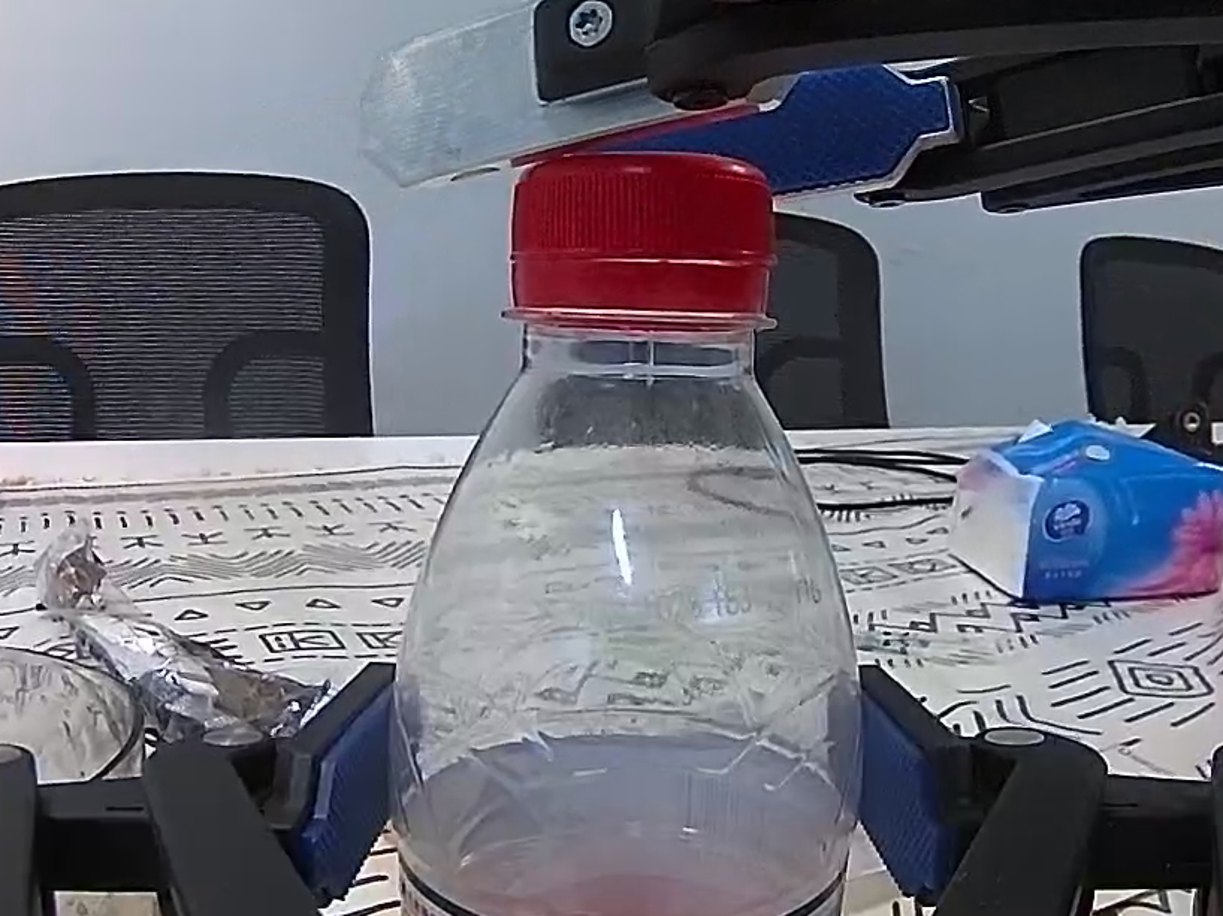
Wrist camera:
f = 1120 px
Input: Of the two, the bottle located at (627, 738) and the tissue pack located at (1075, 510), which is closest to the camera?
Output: bottle
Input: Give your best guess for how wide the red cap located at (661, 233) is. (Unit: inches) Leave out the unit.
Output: 0.7
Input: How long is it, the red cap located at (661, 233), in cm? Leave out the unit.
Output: 3.1
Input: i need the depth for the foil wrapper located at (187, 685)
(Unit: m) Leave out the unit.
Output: 0.357
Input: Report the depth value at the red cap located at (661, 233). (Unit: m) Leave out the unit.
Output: 0.125
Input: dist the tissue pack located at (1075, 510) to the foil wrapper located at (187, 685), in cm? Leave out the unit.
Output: 43.0
